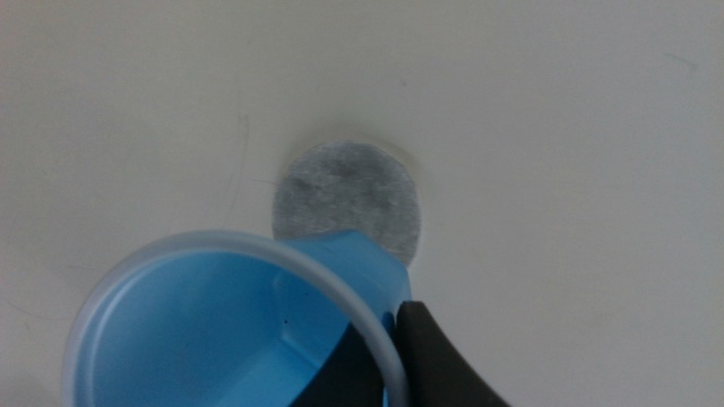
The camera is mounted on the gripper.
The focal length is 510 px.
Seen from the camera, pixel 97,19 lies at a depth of 33.3 cm.
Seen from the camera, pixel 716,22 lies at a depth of 25.7 cm.
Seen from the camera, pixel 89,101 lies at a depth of 33.4 cm.
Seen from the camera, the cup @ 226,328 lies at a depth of 15.8 cm.
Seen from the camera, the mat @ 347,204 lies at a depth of 26.6 cm.
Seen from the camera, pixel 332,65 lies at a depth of 28.1 cm.
